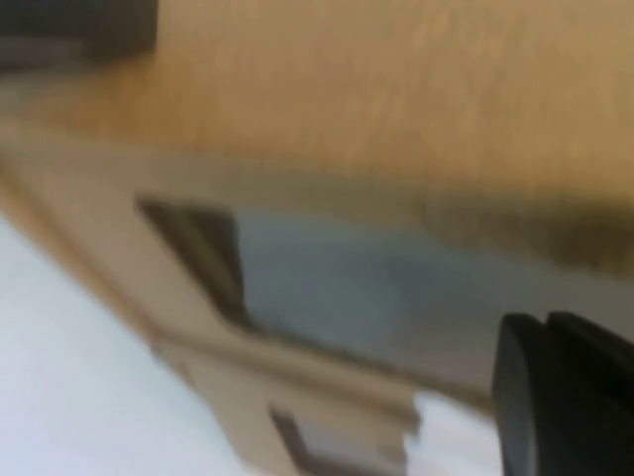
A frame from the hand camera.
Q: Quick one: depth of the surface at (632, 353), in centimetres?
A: Somewhere near 9.0 cm.
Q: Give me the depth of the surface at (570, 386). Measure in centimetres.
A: It's roughly 7.4 cm from the lens.
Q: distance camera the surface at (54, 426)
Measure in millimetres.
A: Somewhere near 436 mm.
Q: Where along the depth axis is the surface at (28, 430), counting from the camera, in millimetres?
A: 441 mm or so.
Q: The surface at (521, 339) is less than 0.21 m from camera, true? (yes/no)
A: yes
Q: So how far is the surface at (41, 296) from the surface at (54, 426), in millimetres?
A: roughly 132 mm
